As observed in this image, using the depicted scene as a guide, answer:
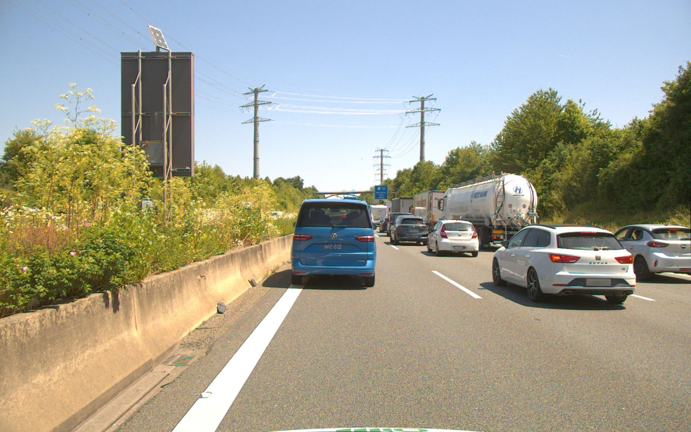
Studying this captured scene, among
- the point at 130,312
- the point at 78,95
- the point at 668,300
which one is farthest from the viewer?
the point at 668,300

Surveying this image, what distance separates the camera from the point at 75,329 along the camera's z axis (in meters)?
4.68

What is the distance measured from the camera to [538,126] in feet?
211

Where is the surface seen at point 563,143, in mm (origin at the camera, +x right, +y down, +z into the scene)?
(21934, -6781, 60064)

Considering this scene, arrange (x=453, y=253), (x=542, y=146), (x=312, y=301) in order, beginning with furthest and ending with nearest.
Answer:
(x=542, y=146), (x=453, y=253), (x=312, y=301)

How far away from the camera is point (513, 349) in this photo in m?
6.88

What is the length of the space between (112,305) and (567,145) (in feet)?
199

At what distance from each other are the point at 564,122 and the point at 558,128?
3.22ft

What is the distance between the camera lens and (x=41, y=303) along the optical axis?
14.8 ft

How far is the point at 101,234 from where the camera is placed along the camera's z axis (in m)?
5.50

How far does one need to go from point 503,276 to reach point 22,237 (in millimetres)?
10684

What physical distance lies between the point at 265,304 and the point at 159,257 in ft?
9.99

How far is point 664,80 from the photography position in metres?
38.8

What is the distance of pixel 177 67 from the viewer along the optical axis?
1024 cm

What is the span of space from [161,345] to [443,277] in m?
10.2

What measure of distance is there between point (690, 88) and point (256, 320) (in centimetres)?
3505

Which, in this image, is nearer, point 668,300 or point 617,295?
point 617,295

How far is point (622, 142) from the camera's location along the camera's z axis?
42773 millimetres

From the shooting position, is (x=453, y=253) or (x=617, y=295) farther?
(x=453, y=253)

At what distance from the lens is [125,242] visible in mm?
6007

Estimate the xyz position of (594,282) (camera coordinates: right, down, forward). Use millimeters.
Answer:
(4191, 1154, 10025)

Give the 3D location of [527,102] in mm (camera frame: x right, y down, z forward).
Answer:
(22250, -13168, 73246)

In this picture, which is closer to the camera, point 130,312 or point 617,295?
point 130,312
